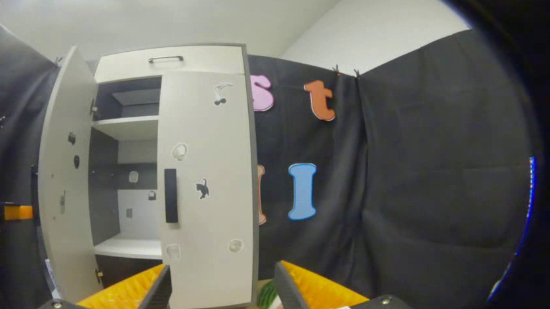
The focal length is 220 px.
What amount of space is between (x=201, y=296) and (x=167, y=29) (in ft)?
8.169

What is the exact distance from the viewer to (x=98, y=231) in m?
0.434

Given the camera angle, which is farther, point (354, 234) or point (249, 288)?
point (354, 234)

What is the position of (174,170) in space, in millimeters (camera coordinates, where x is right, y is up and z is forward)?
(-257, -45, 493)

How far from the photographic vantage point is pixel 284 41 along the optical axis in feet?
7.412

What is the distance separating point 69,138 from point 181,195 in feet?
1.135

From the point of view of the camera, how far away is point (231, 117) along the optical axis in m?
0.588

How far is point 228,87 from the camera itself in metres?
0.602

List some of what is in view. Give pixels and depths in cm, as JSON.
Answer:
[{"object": "cabinet", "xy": [167, 63], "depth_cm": 55.7}]

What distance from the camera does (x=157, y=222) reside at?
70.8 centimetres

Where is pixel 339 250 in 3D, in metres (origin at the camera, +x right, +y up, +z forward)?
(0.410, -0.598, 1.069)

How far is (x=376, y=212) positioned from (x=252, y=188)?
859 millimetres

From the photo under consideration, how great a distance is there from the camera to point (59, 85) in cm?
25.1

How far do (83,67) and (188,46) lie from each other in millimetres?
362

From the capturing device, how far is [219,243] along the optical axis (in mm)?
513

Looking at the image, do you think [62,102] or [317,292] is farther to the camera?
[62,102]

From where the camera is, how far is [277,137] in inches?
40.55
